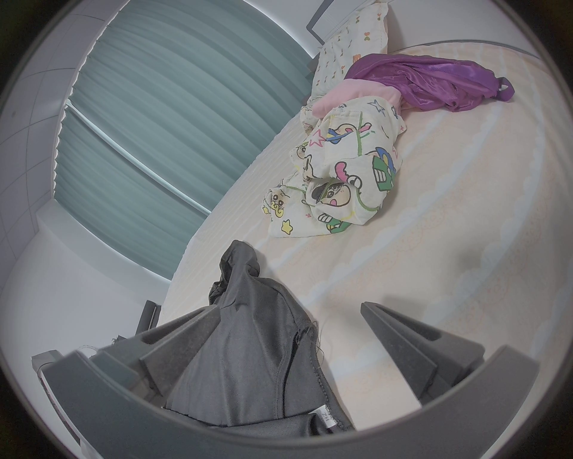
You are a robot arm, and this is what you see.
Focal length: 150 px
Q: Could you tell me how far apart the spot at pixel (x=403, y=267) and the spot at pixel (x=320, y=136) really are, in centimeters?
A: 16.6 cm.
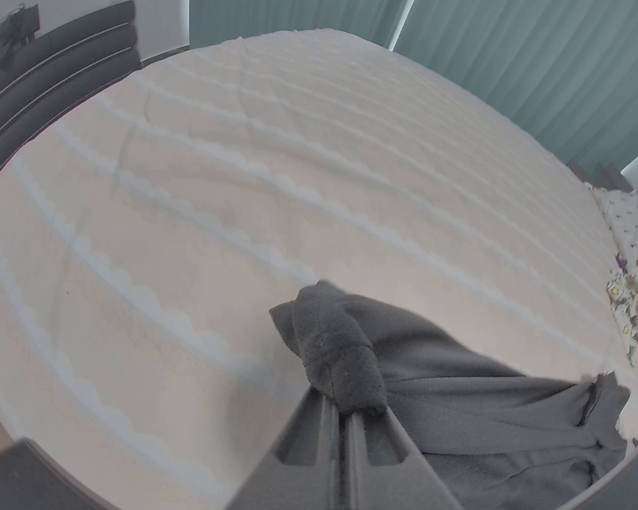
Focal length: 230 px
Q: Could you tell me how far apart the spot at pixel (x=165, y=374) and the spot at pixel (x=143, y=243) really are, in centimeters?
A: 10.0 cm.
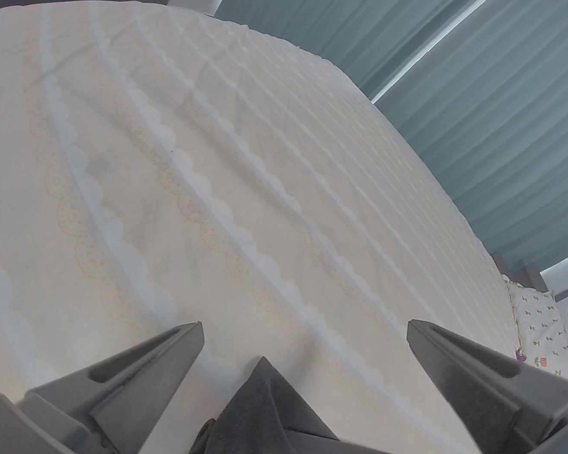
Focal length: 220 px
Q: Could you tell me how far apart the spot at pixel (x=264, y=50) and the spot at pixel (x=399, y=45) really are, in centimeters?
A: 107.6 cm.
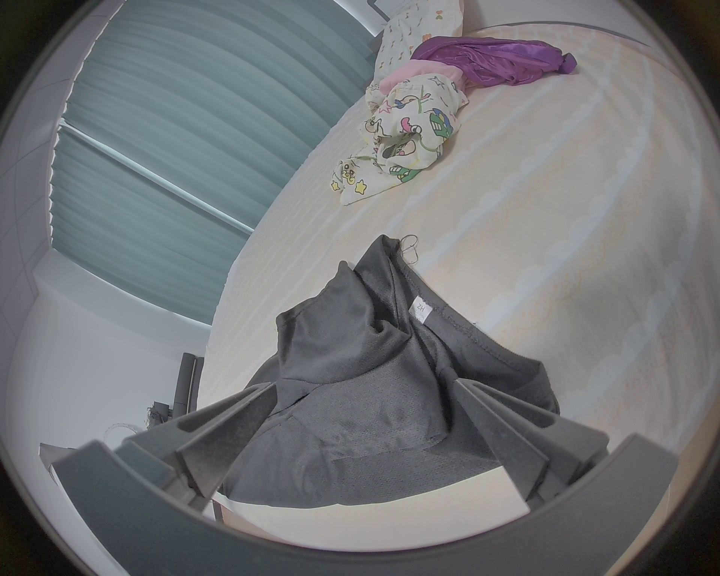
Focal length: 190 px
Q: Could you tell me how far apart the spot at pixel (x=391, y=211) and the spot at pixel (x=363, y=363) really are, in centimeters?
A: 18.4 cm.
